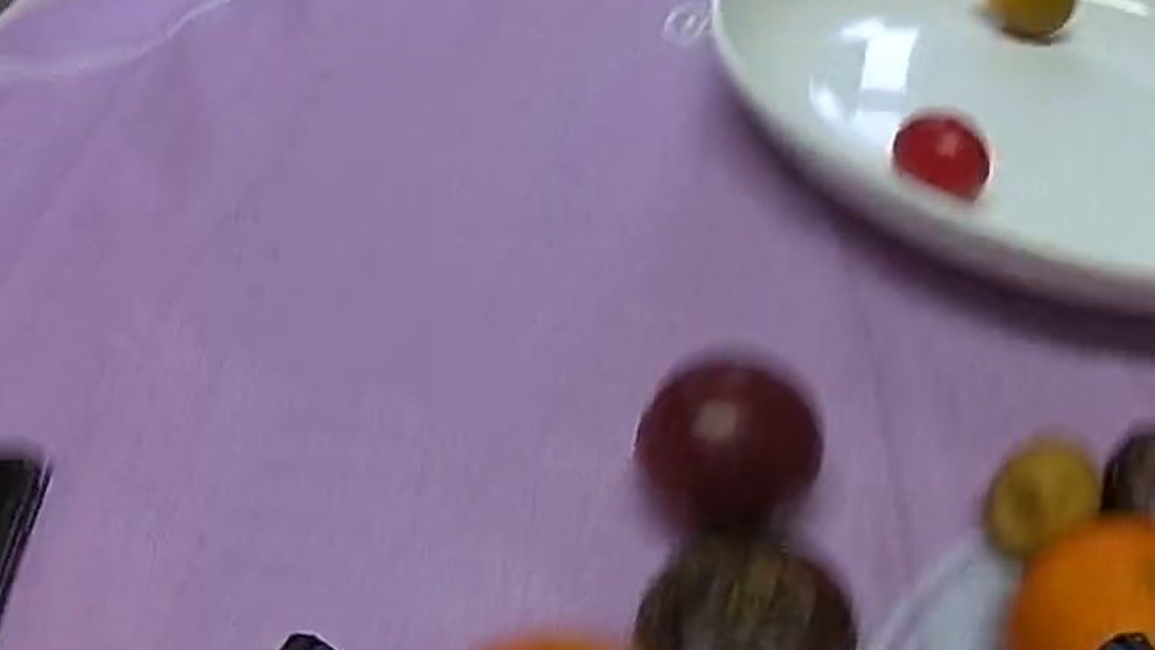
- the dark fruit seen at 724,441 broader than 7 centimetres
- No
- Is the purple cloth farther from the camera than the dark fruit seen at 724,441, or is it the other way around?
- The purple cloth
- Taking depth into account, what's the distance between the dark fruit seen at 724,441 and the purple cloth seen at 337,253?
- 14.2 centimetres
